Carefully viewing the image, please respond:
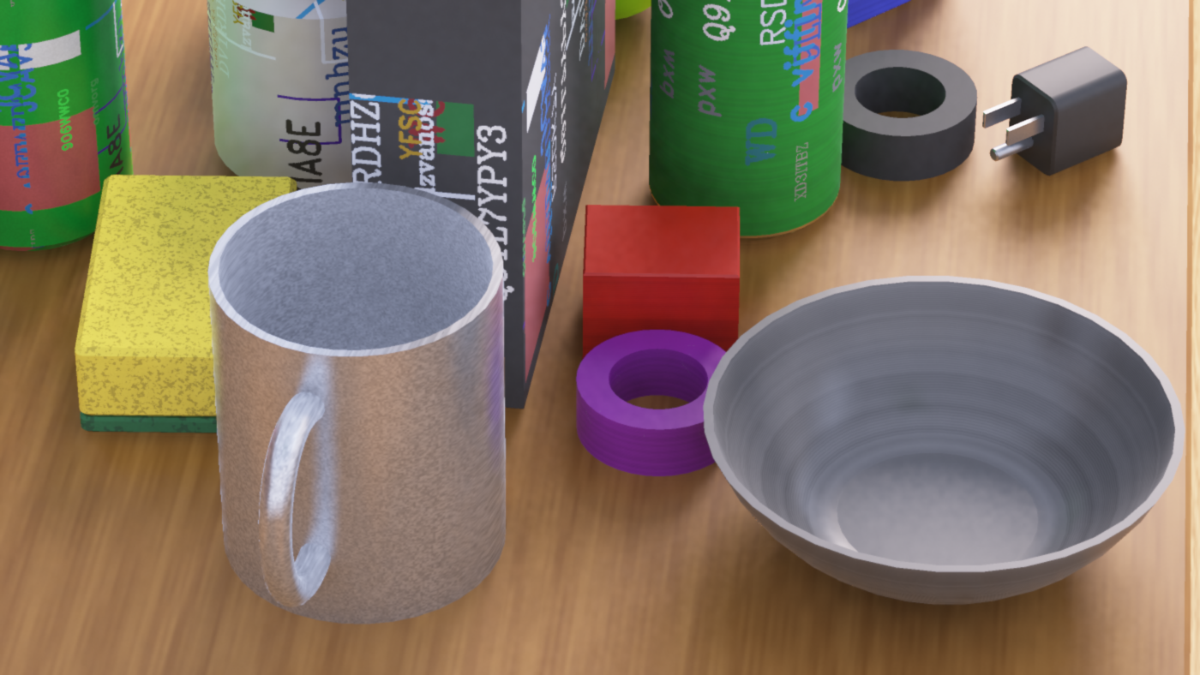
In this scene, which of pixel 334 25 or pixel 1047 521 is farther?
pixel 334 25

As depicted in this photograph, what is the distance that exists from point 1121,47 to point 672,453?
29.8cm

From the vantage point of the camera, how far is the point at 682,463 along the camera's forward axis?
148.5 cm

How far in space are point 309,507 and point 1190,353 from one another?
0.318m

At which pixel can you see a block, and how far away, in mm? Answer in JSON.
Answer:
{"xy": [661, 271], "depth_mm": 1513}

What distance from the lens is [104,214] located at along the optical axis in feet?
5.059

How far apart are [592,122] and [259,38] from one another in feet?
0.419

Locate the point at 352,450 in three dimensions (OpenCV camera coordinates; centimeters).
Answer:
(-7.4, 3.4, 138.7)

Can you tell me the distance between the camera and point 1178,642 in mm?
1422

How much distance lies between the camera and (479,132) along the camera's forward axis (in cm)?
144.9

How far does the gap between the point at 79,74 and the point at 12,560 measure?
0.181 m

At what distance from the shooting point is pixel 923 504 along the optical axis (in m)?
1.469

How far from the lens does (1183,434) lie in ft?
4.708

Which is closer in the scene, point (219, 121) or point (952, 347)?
point (952, 347)

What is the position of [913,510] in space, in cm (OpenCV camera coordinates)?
(9.9, 5.5, 146.6)

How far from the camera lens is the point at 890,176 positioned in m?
1.616

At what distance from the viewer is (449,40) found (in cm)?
143.0
